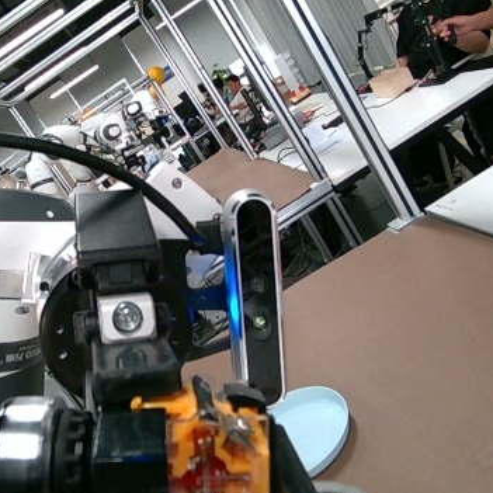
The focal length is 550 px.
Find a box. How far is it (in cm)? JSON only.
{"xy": [392, 82], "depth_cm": 240.5}
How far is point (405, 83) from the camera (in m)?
2.370
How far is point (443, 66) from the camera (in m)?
2.103
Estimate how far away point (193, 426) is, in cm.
12.3
